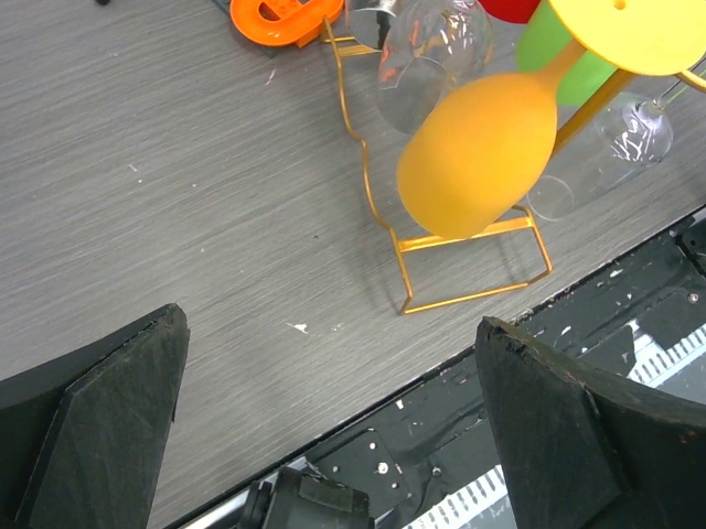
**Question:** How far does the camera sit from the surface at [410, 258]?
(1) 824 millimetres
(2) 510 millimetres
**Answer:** 2

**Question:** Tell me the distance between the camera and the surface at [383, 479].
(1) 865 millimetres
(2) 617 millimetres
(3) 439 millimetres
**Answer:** 3

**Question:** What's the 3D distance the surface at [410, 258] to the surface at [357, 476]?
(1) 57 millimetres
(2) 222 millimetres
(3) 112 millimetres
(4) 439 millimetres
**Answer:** 2

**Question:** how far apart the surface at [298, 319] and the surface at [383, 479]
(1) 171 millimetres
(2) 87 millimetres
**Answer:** 1

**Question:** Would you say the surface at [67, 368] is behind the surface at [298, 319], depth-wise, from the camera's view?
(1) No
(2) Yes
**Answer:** 1

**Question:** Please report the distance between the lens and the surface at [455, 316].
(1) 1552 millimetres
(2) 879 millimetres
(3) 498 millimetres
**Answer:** 3

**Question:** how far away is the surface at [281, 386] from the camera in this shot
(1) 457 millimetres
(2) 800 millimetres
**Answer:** 1

